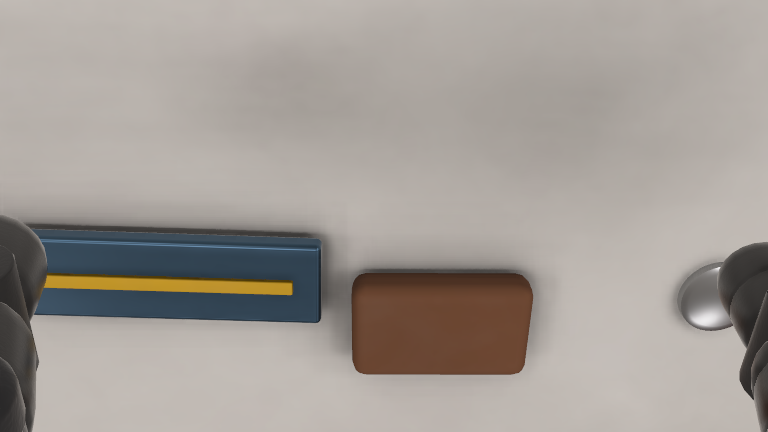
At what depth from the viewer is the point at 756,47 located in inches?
12.65

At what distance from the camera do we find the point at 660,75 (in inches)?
12.87

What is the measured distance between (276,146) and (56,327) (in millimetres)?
178

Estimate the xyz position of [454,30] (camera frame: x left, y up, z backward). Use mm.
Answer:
(-34, 89, -316)

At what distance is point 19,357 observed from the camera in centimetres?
11.5

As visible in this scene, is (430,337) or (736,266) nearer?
(736,266)

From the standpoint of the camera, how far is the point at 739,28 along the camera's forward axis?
31.7 cm

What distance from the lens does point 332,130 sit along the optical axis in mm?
338

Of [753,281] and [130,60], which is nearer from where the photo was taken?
[753,281]

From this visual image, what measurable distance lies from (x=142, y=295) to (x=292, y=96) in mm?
137

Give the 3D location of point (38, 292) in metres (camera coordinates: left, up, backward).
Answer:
(0.077, -0.017, -0.147)

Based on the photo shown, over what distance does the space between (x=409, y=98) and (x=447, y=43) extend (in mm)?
33

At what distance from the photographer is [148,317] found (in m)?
0.366

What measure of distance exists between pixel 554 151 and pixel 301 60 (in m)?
0.138

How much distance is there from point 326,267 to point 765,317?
0.264m

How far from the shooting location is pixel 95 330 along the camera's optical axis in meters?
0.390

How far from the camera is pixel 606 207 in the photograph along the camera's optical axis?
35.9cm

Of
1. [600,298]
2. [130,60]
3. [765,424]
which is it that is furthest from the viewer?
[600,298]

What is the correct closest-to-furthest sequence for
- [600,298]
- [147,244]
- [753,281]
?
[753,281] → [147,244] → [600,298]

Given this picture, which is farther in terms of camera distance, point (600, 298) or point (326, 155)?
point (600, 298)

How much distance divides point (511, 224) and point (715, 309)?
0.435ft

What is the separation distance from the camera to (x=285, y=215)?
359 mm

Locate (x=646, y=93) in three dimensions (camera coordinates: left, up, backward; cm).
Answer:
(-13.2, 6.1, -33.1)
